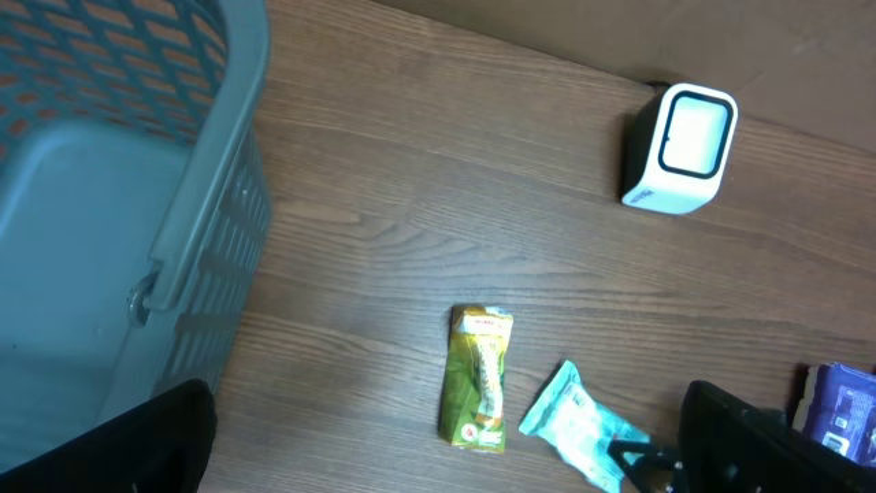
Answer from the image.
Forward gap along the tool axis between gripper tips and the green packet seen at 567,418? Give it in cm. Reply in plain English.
Along the tool axis, the green packet seen at 567,418 sits beyond the tool tip by 25.9 cm.
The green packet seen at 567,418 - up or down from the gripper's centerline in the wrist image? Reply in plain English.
From the wrist cam's viewpoint, getting the tool on the green packet seen at 567,418 means going down.
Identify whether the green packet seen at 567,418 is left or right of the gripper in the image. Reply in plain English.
With respect to the fingers, the green packet seen at 567,418 is located on the right.
